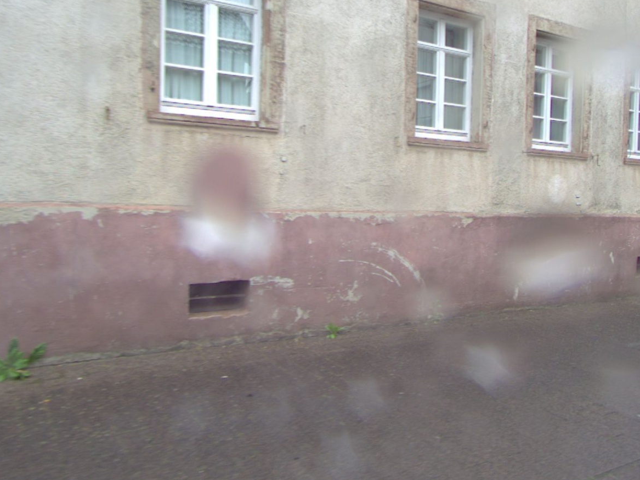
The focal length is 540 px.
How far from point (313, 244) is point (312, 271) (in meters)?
0.26

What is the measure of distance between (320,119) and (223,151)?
1.08 metres

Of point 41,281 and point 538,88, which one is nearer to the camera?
point 41,281

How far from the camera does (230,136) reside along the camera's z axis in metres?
4.96

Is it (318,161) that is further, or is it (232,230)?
(318,161)

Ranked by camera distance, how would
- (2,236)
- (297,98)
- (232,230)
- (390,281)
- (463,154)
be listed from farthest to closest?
(463,154), (390,281), (297,98), (232,230), (2,236)

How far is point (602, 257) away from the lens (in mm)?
7936

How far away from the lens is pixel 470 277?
6.60 metres

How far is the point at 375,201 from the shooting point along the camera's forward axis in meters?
5.84

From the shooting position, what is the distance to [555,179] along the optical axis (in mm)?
7340

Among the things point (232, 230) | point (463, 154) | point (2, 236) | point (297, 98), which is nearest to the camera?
point (2, 236)

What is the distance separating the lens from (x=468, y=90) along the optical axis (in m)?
6.61

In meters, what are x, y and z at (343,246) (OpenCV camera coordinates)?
(0.24, 0.06, 5.58)

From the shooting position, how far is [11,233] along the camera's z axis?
13.3 feet

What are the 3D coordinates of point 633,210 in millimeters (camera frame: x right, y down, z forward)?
(4781, -434, 8325)

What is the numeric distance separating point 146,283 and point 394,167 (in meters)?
2.88

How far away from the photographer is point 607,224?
7893 mm

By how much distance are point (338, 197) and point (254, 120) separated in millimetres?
1147

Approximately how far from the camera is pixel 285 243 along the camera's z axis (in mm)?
5238

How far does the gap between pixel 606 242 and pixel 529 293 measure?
5.75 ft

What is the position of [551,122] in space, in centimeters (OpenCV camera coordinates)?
(341, -166, 793)

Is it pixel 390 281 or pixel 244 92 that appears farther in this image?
pixel 390 281

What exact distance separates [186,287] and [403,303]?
7.87 feet
